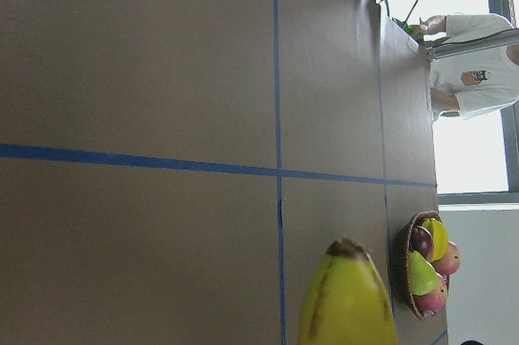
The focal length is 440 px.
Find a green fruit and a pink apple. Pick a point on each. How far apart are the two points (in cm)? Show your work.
Green fruit: pixel (423, 273), depth ≈ 88.6 cm
Pink apple: pixel (433, 300), depth ≈ 93.0 cm
Gap in the image plane ≈ 7.8 cm
Depth gap = 93.0 − 88.6 = 4.4 cm
Straight-line distance = √(gap in the image plane² + depth gap²) = √(7.8² + 4.4²) = 9.0 cm
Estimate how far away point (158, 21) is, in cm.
46.1
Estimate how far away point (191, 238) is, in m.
0.469
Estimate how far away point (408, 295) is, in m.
0.900
